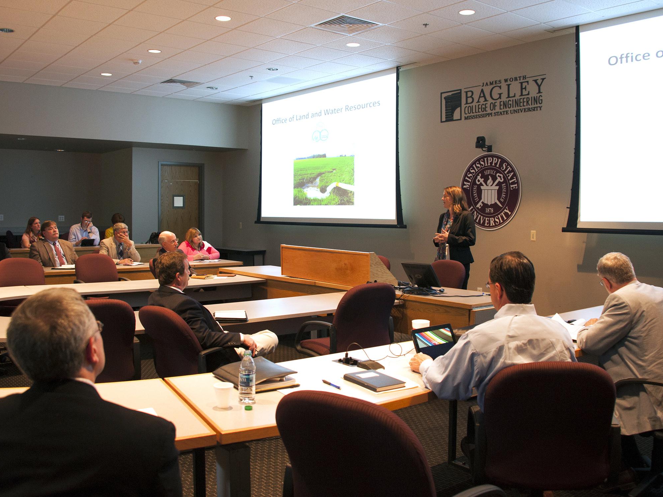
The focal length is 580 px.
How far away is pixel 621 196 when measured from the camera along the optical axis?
560 centimetres

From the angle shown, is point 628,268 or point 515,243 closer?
point 628,268

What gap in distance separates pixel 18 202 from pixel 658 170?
11.5 m

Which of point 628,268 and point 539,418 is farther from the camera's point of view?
point 628,268

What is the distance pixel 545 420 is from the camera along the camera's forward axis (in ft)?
6.29

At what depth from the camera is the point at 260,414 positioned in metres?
1.96

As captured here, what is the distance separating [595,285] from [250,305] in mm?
3660

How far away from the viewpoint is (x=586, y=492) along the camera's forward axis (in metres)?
2.78

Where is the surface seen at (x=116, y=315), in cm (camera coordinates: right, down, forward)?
(-120, 37, 323)

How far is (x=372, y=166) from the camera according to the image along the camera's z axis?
8111mm

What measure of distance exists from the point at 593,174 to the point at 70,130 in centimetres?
759

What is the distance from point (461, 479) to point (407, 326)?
160 cm

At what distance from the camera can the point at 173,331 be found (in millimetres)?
2936

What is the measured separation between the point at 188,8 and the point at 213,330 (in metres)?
3.53

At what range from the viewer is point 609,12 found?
538 cm

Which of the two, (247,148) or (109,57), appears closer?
(109,57)

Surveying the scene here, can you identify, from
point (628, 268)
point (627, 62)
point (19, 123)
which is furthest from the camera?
point (19, 123)

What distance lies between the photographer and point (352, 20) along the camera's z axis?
18.9 ft

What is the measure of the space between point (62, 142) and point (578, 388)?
10.4 m

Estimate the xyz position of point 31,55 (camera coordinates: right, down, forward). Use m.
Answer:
(-3.66, -2.36, 7.04)

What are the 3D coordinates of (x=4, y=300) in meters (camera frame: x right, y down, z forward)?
(-2.74, 0.44, 4.82)

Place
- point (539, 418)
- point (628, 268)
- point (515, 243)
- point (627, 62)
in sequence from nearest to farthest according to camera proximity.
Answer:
point (539, 418) → point (628, 268) → point (627, 62) → point (515, 243)

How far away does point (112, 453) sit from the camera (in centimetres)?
110
